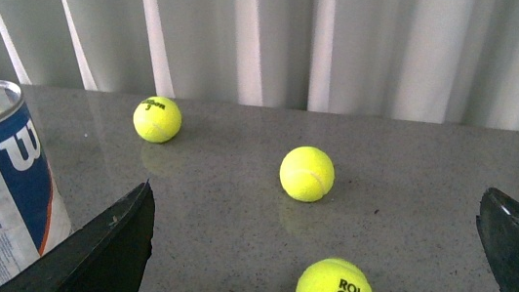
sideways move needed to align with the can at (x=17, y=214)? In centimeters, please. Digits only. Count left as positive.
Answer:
+17.8
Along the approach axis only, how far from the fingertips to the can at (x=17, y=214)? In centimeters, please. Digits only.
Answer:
10.6
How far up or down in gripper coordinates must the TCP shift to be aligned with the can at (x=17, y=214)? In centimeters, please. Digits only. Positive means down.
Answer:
+11.5
